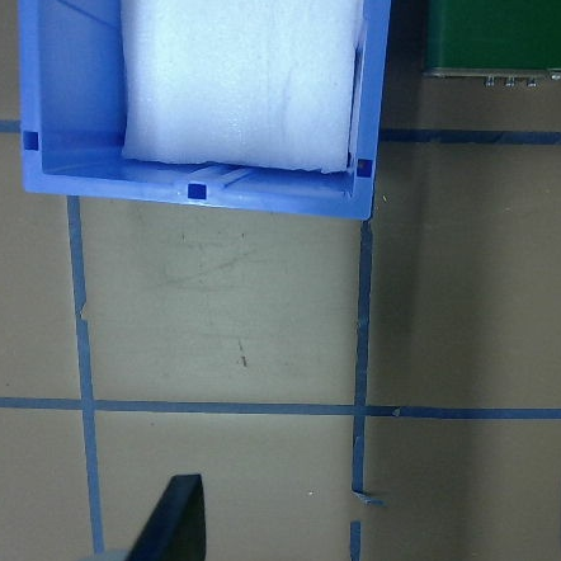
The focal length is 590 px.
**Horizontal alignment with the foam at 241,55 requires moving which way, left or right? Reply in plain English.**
With the gripper as reference, the foam at 241,55 sits to the left.

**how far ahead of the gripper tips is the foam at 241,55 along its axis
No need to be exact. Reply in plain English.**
Moving straight along its axis, the tool tip reaches the level of the foam at 241,55 after 28 cm.

